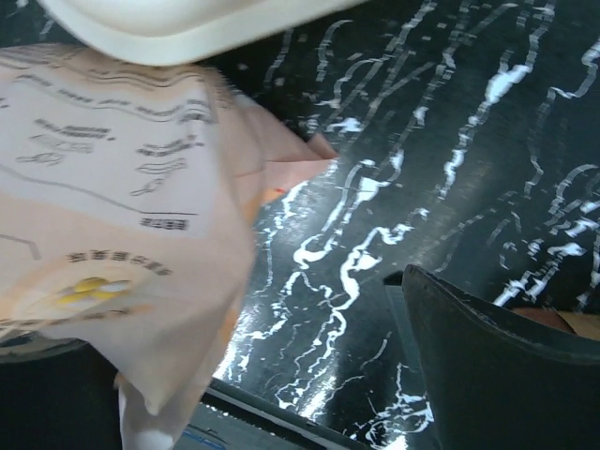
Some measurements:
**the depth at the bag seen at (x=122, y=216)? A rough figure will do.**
0.14 meters

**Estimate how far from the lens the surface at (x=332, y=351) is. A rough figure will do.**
0.35 meters

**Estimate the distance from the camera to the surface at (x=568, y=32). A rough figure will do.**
0.22 meters

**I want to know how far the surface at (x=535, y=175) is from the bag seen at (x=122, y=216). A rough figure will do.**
0.26 meters

